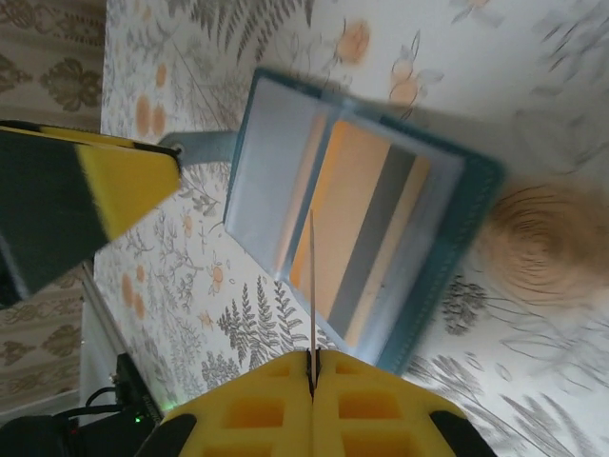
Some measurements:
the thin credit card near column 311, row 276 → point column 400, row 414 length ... 0.117m
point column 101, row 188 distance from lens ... 0.127m
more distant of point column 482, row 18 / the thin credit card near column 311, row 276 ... the thin credit card near column 311, row 276
